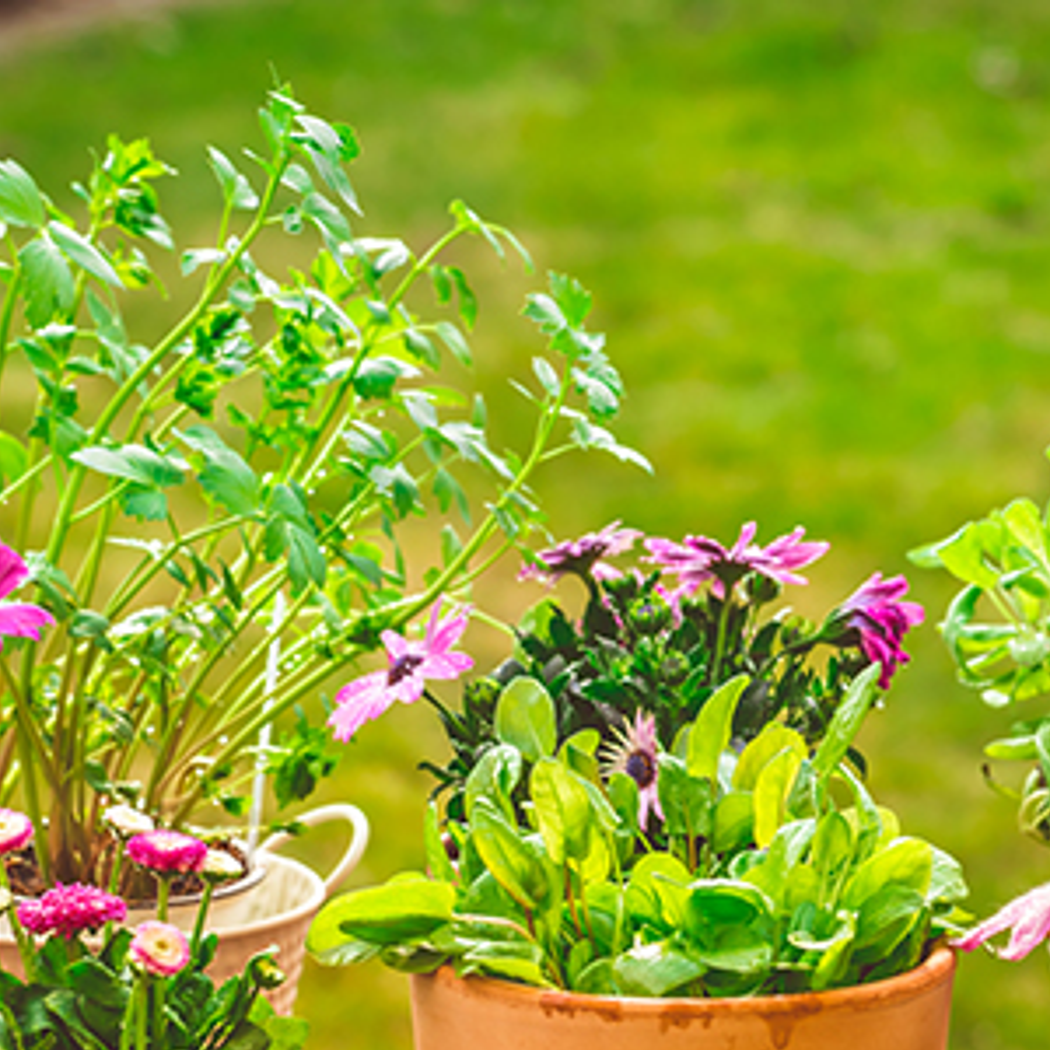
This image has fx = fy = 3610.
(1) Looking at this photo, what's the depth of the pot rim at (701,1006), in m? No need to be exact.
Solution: I'd estimate 1.04 metres.
